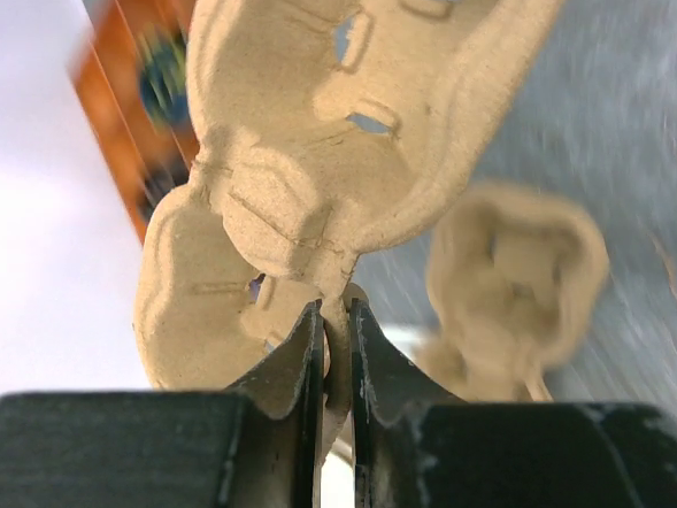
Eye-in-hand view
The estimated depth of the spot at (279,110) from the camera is 0.153 metres.
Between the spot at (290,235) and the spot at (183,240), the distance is 0.060 metres.
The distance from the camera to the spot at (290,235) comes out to 0.131 metres.
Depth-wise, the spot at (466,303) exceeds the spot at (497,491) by 0.296 metres.
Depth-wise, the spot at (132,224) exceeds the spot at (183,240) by 0.423 metres.
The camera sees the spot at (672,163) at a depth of 0.242 metres.
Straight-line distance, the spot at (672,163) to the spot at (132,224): 0.575 metres.
